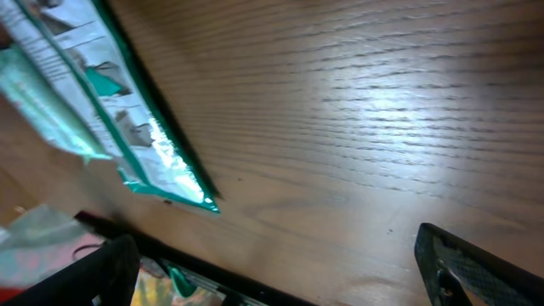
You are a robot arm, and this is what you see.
Which way is the green pouch @ (63, 31), left or right of the gripper jaws?
left
To aim straight at the green pouch @ (63, 31), how far up or down in the tool frame should the gripper travel in cm?
up: 6.9 cm
How far ahead of the fingertips is the green pouch @ (63, 31), measured along the gripper's pointing direction in cm?
11.6 cm
